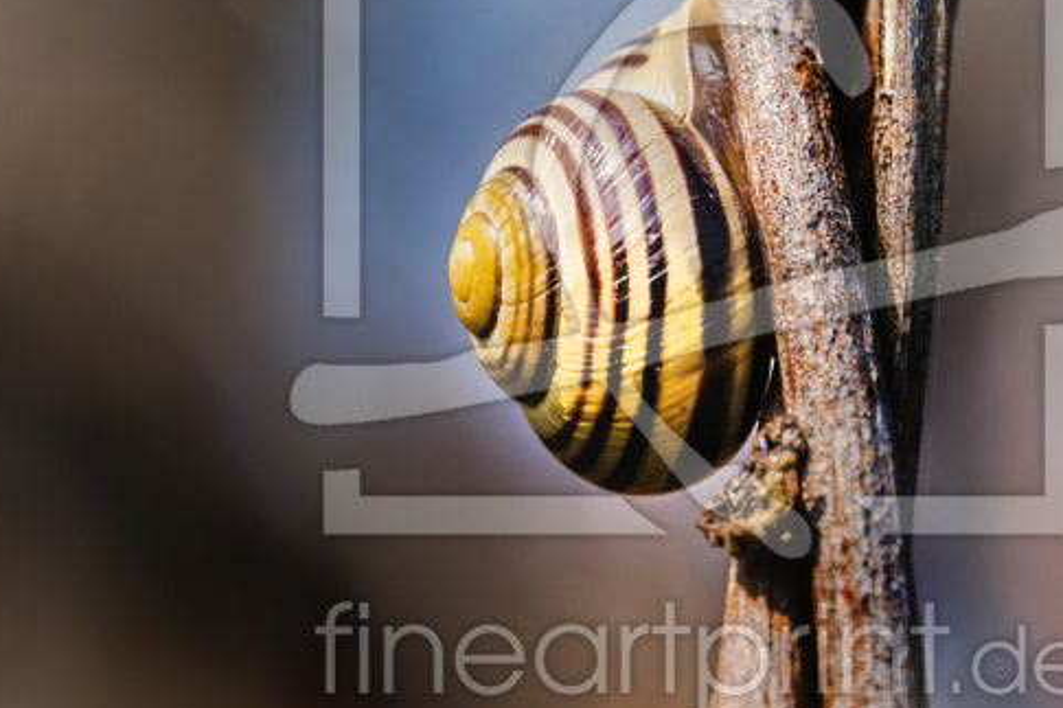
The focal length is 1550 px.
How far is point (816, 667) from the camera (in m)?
0.054
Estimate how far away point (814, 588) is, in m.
0.053
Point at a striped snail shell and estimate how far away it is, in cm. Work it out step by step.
Location: (625, 264)
Edge pixels: (614, 489), (632, 42)
Size in pixels = √((632 - 614)² + (489 - 42)²) = 447 px
Actual size ≈ 1.9 cm
Depth = focal length × actual size / size in pixels = 1550 × 1.9 / 447 = 6.6 cm
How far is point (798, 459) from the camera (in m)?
0.054
